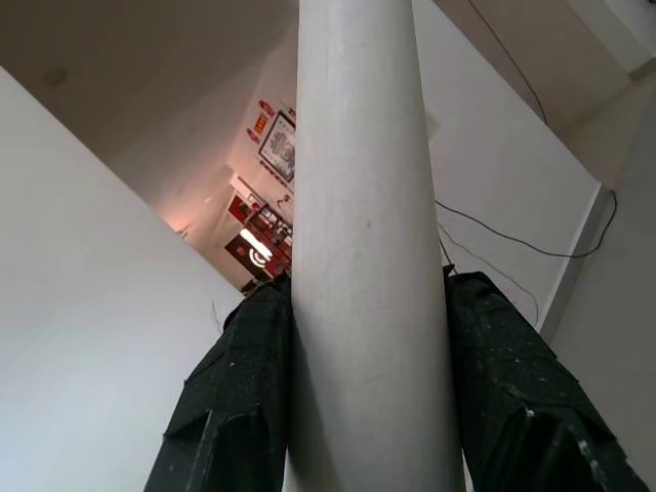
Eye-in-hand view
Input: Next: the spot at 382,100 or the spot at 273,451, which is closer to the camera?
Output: the spot at 273,451
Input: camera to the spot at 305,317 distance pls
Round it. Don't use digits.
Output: three inches
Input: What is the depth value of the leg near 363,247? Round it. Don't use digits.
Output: three inches
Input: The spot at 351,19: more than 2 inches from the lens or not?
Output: yes
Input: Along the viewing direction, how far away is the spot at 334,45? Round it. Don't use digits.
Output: four inches
